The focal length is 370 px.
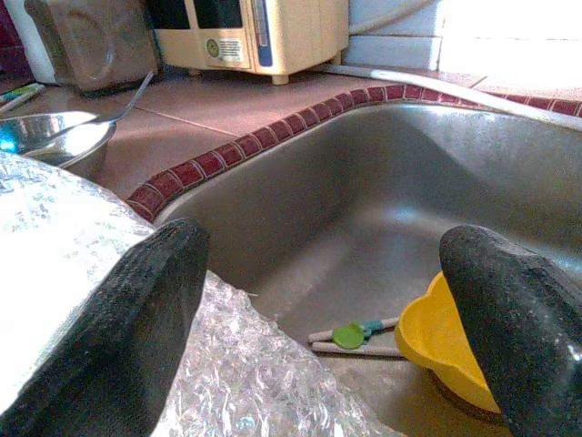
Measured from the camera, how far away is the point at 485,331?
3.06 inches

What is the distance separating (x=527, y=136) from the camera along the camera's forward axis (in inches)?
12.61

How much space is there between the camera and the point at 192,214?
10.05 inches

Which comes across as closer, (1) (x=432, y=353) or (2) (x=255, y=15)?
(1) (x=432, y=353)

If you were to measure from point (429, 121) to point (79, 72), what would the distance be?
1.332 ft

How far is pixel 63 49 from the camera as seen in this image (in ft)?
1.378

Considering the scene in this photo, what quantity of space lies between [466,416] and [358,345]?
9.1cm

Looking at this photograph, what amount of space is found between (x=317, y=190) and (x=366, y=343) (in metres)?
0.153

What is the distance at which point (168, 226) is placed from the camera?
91 millimetres

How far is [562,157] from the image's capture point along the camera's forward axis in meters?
0.310

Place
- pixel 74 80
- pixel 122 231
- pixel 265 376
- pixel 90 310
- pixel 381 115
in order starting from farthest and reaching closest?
pixel 74 80 → pixel 381 115 → pixel 122 231 → pixel 265 376 → pixel 90 310

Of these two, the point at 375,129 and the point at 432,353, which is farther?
the point at 375,129

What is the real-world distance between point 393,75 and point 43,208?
36.0 cm

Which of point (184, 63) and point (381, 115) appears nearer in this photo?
point (381, 115)

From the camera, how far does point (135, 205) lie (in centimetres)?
22.3

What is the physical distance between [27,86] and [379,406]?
1.890ft

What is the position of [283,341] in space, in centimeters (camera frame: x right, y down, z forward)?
(-0.2, 3.8, 10.6)

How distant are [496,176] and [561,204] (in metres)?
0.060

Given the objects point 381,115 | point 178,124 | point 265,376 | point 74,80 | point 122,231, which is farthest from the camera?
point 74,80

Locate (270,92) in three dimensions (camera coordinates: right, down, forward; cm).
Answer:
(-2.2, -13.3, 40.3)

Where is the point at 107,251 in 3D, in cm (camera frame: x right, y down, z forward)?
(-6.6, 1.4, 12.9)

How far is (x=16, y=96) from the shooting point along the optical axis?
46.4 centimetres

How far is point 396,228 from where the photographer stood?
0.416m
